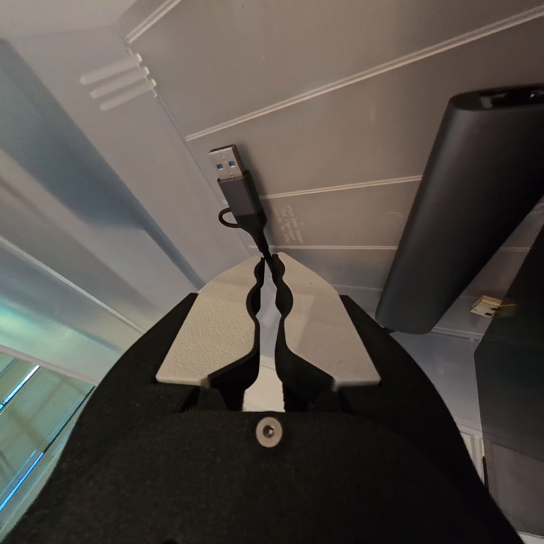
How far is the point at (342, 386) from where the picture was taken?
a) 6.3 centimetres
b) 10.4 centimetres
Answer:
a)
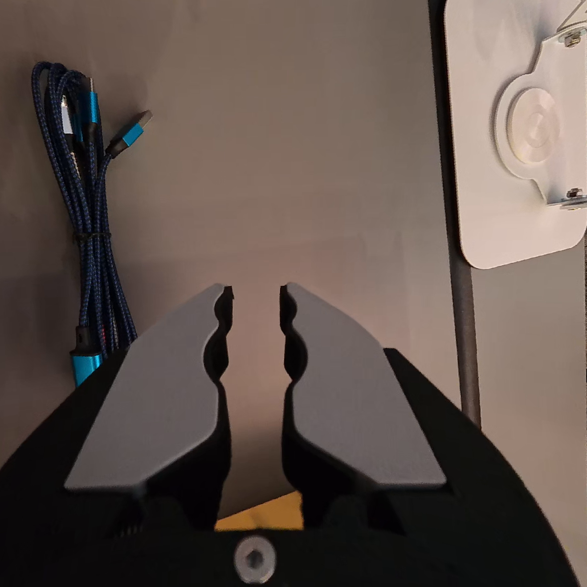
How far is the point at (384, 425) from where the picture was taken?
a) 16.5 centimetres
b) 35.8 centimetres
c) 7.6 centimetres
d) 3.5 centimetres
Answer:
c)
